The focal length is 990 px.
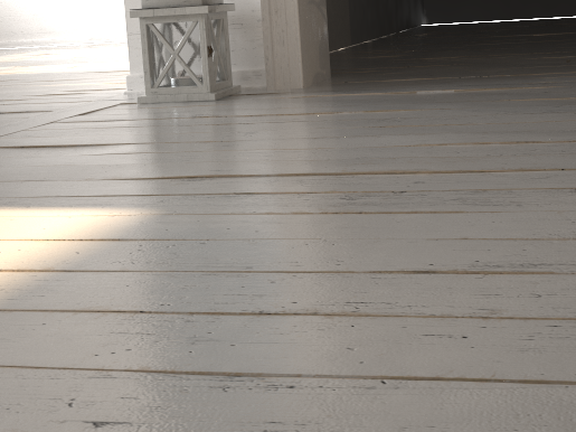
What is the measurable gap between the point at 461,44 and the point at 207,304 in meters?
4.84

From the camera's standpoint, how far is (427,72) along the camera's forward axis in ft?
12.9

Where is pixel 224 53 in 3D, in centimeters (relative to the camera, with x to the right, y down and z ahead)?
(-23, -58, 352)

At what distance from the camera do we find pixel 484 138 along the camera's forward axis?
2100 mm

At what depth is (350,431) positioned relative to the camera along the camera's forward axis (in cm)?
77

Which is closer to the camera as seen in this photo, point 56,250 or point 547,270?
point 547,270

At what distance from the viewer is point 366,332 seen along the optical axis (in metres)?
0.97

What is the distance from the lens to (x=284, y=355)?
934mm

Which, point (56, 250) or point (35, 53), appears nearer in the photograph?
point (56, 250)

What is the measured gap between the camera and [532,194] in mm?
1533

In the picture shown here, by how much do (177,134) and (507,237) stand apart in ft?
4.59

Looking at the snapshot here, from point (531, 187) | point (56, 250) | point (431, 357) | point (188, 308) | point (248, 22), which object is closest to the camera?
point (431, 357)

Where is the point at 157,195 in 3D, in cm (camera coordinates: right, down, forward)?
(-23, -4, 176)

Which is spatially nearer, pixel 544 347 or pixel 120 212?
pixel 544 347

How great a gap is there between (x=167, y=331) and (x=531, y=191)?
29.2 inches

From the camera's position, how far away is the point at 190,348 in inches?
38.4

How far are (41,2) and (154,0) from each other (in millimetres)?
7517

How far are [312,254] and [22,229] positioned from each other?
52 centimetres

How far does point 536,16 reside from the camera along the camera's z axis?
903cm

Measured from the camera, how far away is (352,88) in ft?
11.2

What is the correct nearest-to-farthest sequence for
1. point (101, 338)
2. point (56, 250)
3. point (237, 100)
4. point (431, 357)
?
point (431, 357)
point (101, 338)
point (56, 250)
point (237, 100)

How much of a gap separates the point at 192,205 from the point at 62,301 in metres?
0.51

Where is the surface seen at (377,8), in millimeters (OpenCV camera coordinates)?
(655, -1519, 7131)
